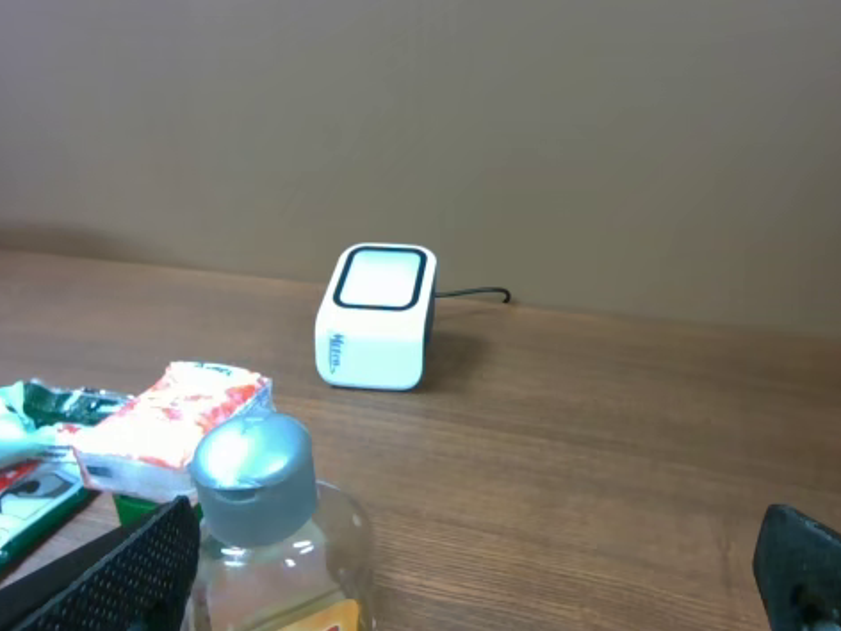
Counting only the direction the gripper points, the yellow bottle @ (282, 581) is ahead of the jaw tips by 1.8 inches.
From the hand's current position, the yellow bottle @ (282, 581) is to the left.
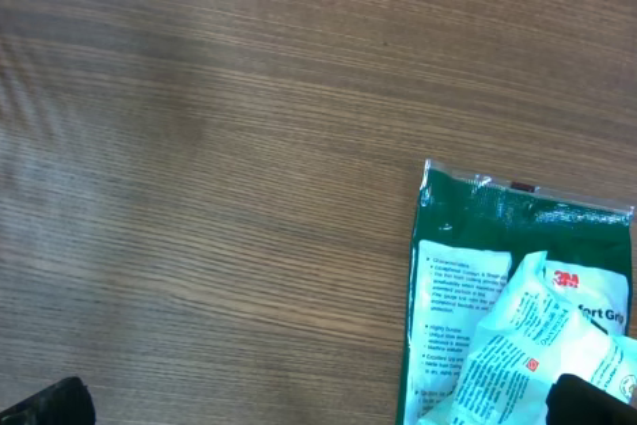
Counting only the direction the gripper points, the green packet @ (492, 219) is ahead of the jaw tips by 6.3 inches.
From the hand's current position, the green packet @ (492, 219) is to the right.
